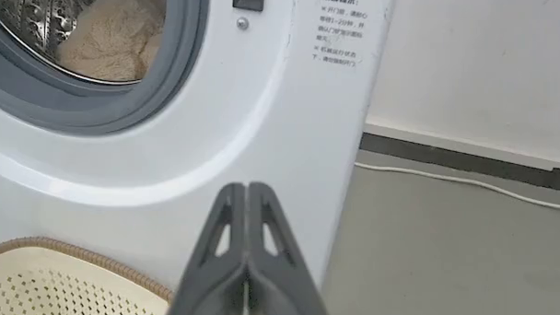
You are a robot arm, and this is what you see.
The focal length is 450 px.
Measured from the camera, the farther of the point at 206,169 and the point at 402,310 is the point at 402,310.
Straight-line distance, the point at 40,46 to the point at 552,138: 872 mm.
Between the point at 443,88 and the point at 226,119, the one that comes first in depth is the point at 226,119.
